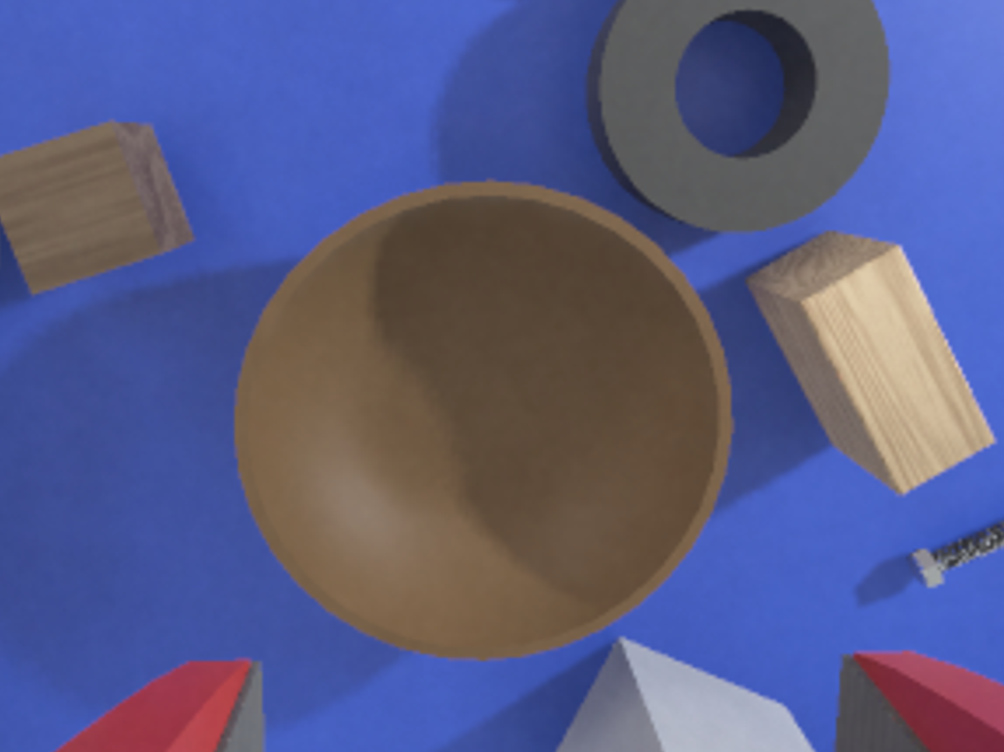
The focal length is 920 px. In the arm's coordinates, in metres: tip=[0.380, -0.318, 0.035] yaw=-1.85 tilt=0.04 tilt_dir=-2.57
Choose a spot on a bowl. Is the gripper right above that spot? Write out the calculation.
Bowl: pixel (484, 421)
Going straight down, the gripper lands at: (482, 388)
Error right in the image ≈ 0.001 m
Error up in the image ≈ -0.009 m
Image right, in the arm's axes = (cos(yaw), sin(yaw)) = (cos(-1.85), sin(-1.85)) = (-0.276, -0.961)
Image up, in the arm's axes = (-sin(yaw), cos(yaw)) = (0.961, -0.276)
Move = error right × image right + error up × image up = 0.001 × (-0.276, -0.961) + (-0.009) × (0.961, -0.276) = (-0.009, 0.002) m
Target = tip + move = (0.380, -0.318) + (-0.009, 0.002) = (0.371, -0.316) m
Distance to move = √((-0.009)² + 0.002²) = 0.009 m
Lined up (within 0.02 m)? 0.009 < 0.02, so yes
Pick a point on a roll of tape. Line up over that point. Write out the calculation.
Roll of tape: pixel (813, 61)
Going straight down, the gripper lands at: (482, 388)
Error right in the image ≈ 0.072 m
Error up in the image ≈ 0.078 m
Image right, in the arm's axes = (cos(yaw), sin(yaw)) = (cos(-1.85), sin(-1.85)) = (-0.276, -0.961)
Image up, in the arm's axes = (-sin(yaw), cos(yaw)) = (0.961, -0.276)
Move = error right × image right + error up × image up = 0.072 × (-0.276, -0.961) + 0.078 × (0.961, -0.276) = (0.055, -0.091) m
Target = tip + move = (0.380, -0.318) + (0.055, -0.091) = (0.435, -0.409) m
Distance to move = √(0.055² + (-0.091)²) = 0.106 m
Lined up to begin with (within 0.02 m)? 0.106 ≥ 0.02, so no
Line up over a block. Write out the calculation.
Block: pixel (872, 358)
Going straight down, the gripper lands at: (482, 388)
Error right in the image ≈ 0.083 m
Error up in the image ≈ 0.014 m
Image right, in the arm's axes = (cos(yaw), sin(yaw)) = (cos(-1.85), sin(-1.85)) = (-0.276, -0.961)
Image up, in the arm's axes = (-sin(yaw), cos(yaw)) = (0.961, -0.276)
Move = error right × image right + error up × image up = 0.083 × (-0.276, -0.961) + 0.014 × (0.961, -0.276) = (-0.009, -0.084) m
Target = tip + move = (0.380, -0.318) + (-0.009, -0.084) = (0.371, -0.402) m
Distance to move = √((-0.009)² + (-0.084)²) = 0.084 m
Lined up to begin with (within 0.02 m)? 0.084 ≥ 0.02, so no
